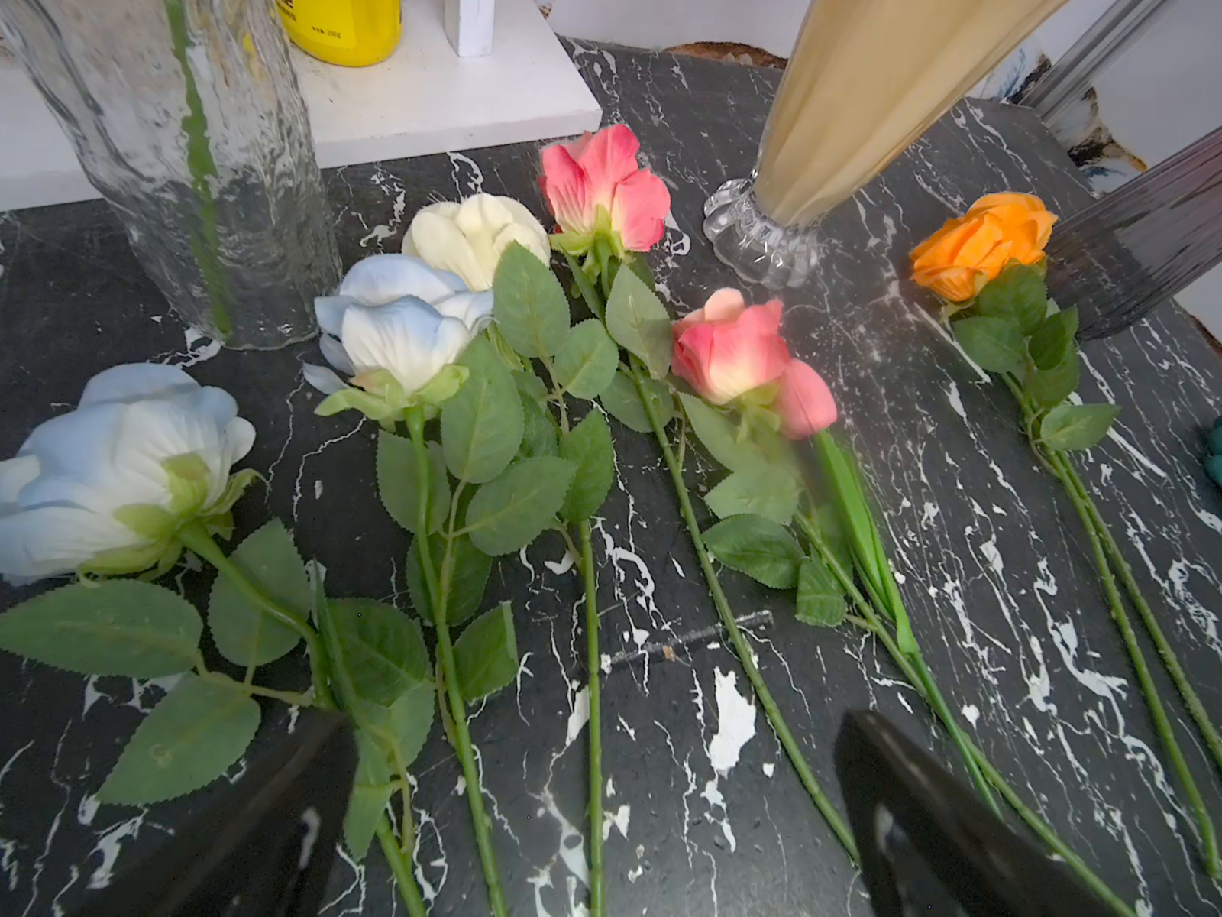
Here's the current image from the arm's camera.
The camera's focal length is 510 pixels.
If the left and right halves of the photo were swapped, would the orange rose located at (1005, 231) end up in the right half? No
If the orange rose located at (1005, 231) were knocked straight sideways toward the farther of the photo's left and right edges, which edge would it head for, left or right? Left
